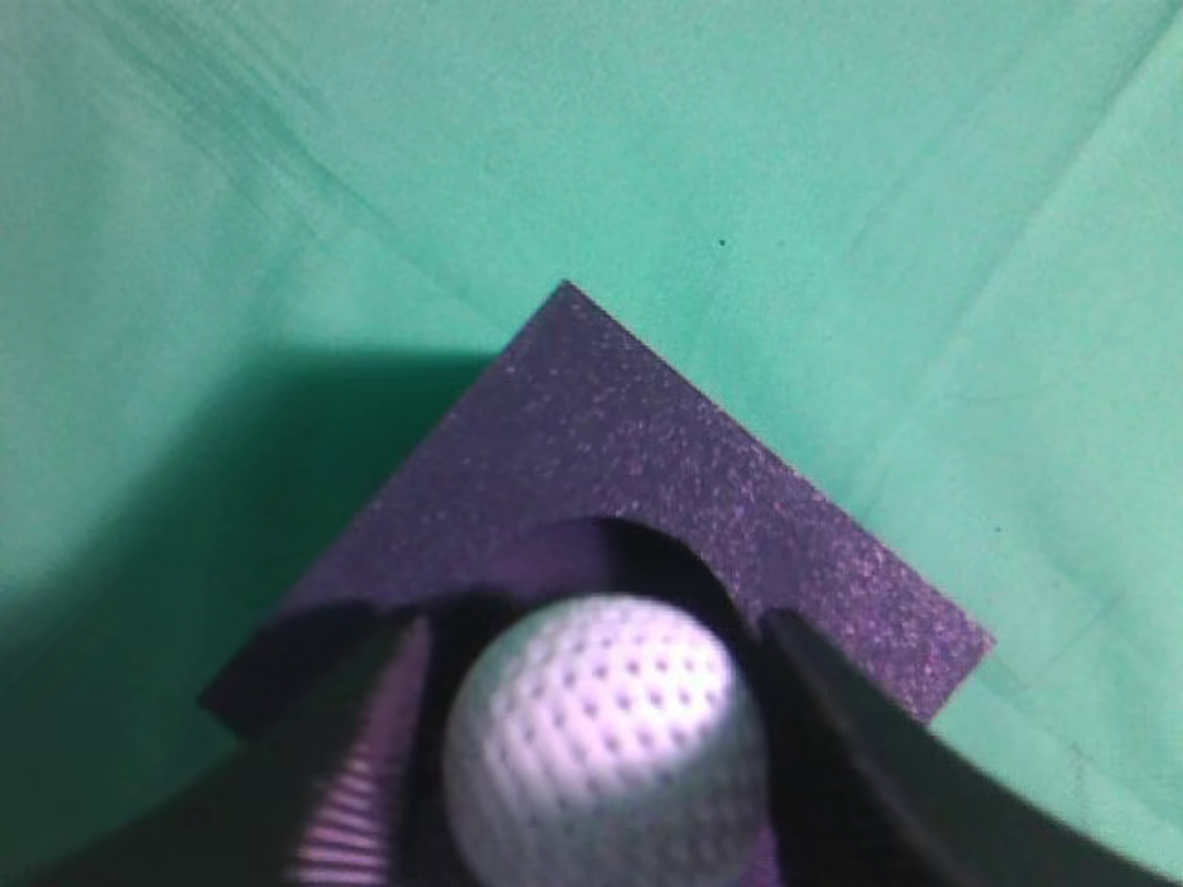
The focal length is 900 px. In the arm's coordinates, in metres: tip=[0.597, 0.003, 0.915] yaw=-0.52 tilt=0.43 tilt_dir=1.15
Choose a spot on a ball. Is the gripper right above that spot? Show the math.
Ball: pixel (607, 743)
Going straight down, the gripper lands at: (586, 600)
Gap right in the picture ≈ 0.002 m
Gap up in the picture ≈ -0.010 m
Picture right, in the arm's axes = (cos(yaw), sin(yaw)) = (cos(-0.52), sin(-0.52)) = (0.868, -0.497)
Picture up, in the arm's axes = (-sin(yaw), cos(yaw)) = (0.497, 0.868)
Move = gap right · picture right + gap up · picture up = 0.002 · (0.868, -0.497) + (-0.010) · (0.497, 0.868) = (-0.003, -0.010) m
Goal = tip + move = (0.597, 0.003) + (-0.003, -0.010) = (0.594, -0.007) m
Distance to move = √((-0.003)² + (-0.010)²) = 0.010 m
Lined up (within 0.02 m)? 0.010 < 0.02, so yes
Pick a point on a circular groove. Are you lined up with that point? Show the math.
Circular groove: pixel (638, 553)
Going straight down, the gripper lands at: (586, 600)
Gap right in the picture ≈ 0.007 m
Gap up in the picture ≈ 0.006 m
Picture right, in the arm's axes = (cos(yaw), sin(yaw)) = (cos(-0.52), sin(-0.52)) = (0.868, -0.497)
Picture up, in the arm's axes = (-sin(yaw), cos(yaw)) = (0.497, 0.868)
Move = gap right · picture right + gap up · picture up = 0.007 · (0.868, -0.497) + 0.006 · (0.497, 0.868) = (0.009, 0.002) m
Goal = tip + move = (0.597, 0.003) + (0.009, 0.002) = (0.606, 0.005) m
Distance to move = √(0.009² + 0.002²) = 0.009 m
Lined up (within 0.02 m)? 0.009 < 0.02, so yes
